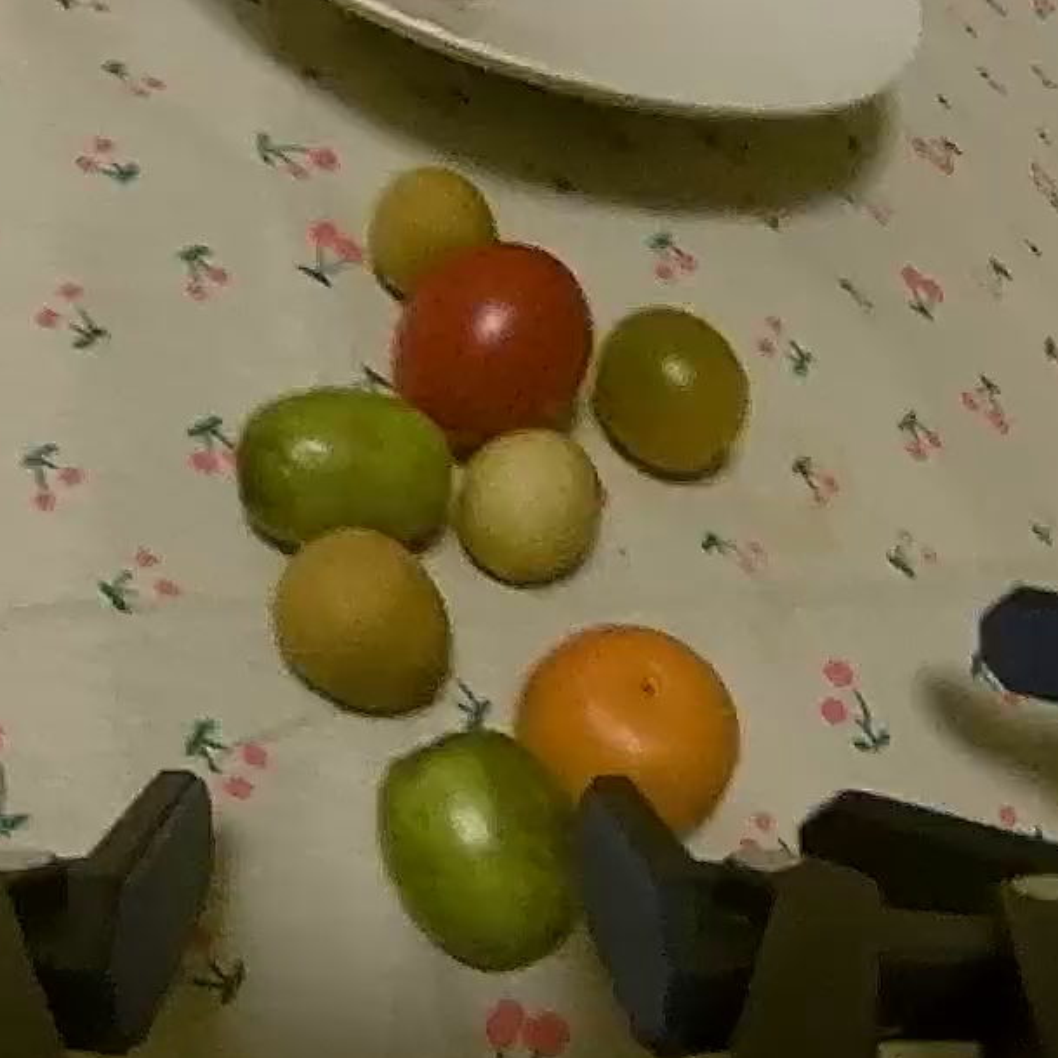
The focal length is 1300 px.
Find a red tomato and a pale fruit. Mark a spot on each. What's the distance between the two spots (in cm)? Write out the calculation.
Red tomato: at (489, 360), depth ≈ 22.6 cm
Pale fruit: at (527, 501), depth ≈ 21.9 cm
Gap across the image ≈ 2.5 cm
Depth gap = 22.6 - 21.9 = 0.7 cm
Distance = sqrt(gap across the image^2 + depth gap^2) = sqrt(2.5^2 + 0.7^2) = 2.6 cm
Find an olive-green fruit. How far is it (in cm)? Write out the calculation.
Location: (325, 462)
Edges: (237, 470), (452, 464)
Size in pixels = sqrt((452 - 237)^2 + (470 - 464)^2) = 215 px
Real size ≈ 3.6 cm
Distance from the camera = focal length * real size / size in pixels = 1300 * 3.6 / 215 = 21.8 cm
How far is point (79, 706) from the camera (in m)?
0.19
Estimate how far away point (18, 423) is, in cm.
21.9
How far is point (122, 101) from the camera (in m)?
0.27
